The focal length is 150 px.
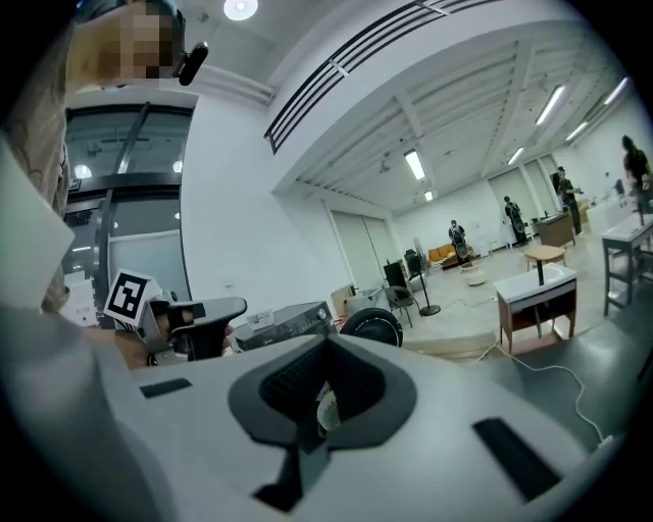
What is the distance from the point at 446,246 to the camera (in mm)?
4546

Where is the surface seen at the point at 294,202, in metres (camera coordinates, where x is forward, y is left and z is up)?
(2.312, 0.498, 0.906)

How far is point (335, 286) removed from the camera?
242.5cm

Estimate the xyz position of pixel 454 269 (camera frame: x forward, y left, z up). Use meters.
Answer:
(4.181, -4.194, -0.319)

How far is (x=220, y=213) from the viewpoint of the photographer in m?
1.463

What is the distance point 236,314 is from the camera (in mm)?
182

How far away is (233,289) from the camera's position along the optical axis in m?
1.382

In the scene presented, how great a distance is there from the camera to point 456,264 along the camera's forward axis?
4.220 meters

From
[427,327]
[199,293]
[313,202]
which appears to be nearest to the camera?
[199,293]

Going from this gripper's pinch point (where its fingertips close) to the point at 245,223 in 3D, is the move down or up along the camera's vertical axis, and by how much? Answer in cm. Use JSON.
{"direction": "up", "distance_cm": 47.3}

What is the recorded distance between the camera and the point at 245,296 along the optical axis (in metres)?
1.450

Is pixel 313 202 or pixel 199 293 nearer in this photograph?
pixel 199 293

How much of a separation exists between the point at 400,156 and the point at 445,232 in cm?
349.5

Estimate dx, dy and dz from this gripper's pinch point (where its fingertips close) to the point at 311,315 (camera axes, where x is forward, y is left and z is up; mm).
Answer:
(786, 79, -282)

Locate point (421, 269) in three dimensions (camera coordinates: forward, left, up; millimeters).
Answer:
(2671, -1832, -187)

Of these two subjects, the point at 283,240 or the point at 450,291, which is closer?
the point at 283,240

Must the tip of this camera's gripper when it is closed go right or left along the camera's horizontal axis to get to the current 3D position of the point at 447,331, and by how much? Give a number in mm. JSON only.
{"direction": "right", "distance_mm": 1649}

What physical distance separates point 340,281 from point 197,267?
1.991m

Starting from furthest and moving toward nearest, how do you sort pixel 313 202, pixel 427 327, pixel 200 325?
pixel 313 202
pixel 427 327
pixel 200 325

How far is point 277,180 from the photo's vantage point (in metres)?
1.872

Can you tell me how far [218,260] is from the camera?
134.8 centimetres

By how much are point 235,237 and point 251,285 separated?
56.3cm

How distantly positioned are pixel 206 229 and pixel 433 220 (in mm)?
5950

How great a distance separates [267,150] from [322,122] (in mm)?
1405

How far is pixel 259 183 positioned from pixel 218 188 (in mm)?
592

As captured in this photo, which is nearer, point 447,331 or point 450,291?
point 447,331

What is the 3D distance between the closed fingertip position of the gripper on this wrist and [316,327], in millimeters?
865
